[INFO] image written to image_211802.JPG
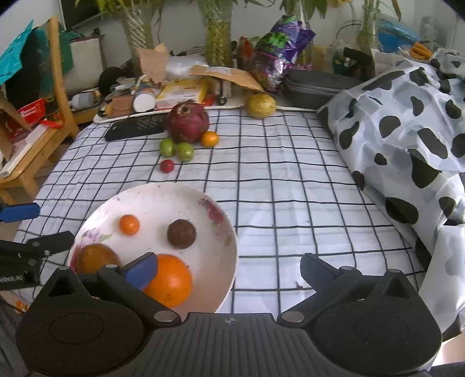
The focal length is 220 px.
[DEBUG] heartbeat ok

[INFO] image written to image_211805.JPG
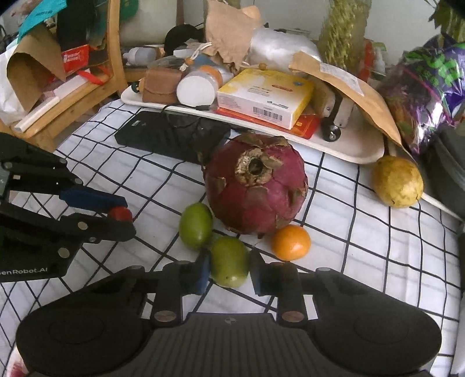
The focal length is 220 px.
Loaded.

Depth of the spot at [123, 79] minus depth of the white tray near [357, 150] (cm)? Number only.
40.0
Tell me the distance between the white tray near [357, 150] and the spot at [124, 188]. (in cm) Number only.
27.8
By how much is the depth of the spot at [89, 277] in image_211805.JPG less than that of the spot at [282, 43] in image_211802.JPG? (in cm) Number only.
23.9
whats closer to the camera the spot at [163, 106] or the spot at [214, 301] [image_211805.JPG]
spot at [214, 301]
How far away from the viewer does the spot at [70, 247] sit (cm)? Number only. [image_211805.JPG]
9.8
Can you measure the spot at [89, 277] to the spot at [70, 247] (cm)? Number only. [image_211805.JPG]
7.9
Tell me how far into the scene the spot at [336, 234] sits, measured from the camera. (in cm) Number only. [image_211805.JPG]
17.7
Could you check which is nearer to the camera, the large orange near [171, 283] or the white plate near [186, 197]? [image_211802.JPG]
large orange
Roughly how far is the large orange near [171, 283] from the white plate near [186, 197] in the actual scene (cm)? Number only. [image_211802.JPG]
12.1
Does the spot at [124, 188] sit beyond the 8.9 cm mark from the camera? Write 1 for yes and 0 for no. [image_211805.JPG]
1
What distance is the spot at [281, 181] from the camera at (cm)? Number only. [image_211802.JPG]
30.7
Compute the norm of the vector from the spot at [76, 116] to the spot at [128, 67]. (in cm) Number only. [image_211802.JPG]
33.9
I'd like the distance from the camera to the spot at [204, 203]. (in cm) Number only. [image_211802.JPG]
25.6
